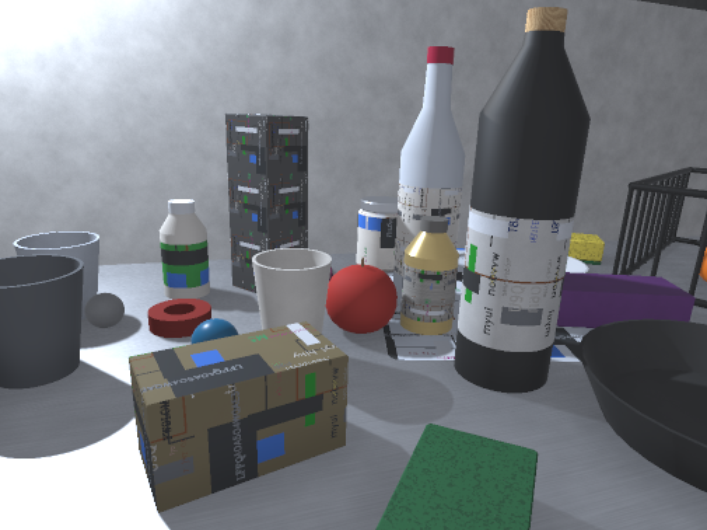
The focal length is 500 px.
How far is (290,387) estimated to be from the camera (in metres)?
0.322

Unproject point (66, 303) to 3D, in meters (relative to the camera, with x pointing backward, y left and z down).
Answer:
(-0.424, 0.235, 0.032)

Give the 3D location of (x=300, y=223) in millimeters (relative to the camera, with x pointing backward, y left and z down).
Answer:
(-658, 69, -54)

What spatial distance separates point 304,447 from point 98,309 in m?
0.298

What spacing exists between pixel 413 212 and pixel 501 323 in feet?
0.669

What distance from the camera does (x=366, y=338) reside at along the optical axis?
533 mm

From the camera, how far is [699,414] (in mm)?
401

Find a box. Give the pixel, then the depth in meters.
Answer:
(620, 299), 0.561 meters

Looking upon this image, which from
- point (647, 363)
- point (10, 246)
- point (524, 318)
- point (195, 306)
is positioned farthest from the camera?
point (10, 246)

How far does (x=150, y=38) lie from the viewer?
949 mm

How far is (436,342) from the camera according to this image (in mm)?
527

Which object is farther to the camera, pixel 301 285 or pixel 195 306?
pixel 195 306

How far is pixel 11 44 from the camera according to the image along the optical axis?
895 mm

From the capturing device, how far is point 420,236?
0.535 metres

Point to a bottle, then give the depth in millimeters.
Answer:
(184, 253), 607 millimeters

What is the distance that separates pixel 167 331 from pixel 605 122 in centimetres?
122.6

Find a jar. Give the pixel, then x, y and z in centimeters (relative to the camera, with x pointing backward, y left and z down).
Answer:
[377,232], at (-72.7, -3.5, -4.8)

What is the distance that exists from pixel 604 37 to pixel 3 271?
132.3cm

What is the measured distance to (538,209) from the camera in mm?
386
